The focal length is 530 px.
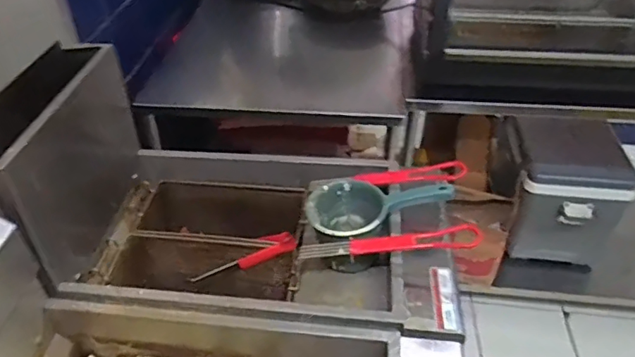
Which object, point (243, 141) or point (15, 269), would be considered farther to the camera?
point (243, 141)

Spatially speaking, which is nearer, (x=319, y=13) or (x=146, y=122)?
(x=146, y=122)

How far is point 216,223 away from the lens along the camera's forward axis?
1211 millimetres

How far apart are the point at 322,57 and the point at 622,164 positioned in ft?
3.786

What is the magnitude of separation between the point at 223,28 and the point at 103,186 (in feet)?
4.139

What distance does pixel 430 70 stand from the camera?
1.367 m

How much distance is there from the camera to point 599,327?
6.197 feet

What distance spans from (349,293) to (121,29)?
42.53 inches

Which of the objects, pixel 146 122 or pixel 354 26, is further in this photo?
pixel 354 26

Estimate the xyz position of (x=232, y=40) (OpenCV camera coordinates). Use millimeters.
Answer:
(-370, -603, 2261)

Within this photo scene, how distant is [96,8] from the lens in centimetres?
147.1

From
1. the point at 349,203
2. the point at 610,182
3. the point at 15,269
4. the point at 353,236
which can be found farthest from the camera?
the point at 610,182

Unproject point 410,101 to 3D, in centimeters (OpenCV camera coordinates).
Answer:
(24.9, -20.9, 145.2)

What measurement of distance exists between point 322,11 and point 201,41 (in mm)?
593

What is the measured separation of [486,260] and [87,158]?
4.343 ft

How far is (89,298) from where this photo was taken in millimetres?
834

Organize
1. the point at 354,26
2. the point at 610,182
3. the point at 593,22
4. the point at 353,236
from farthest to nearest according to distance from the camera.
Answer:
the point at 354,26, the point at 610,182, the point at 593,22, the point at 353,236

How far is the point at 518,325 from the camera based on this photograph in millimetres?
1838

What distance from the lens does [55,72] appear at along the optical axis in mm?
937

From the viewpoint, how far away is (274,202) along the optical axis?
117.2cm

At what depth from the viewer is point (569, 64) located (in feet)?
4.515

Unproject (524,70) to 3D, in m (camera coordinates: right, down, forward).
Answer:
(0.497, -0.263, 1.318)

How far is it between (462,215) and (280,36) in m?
1.044
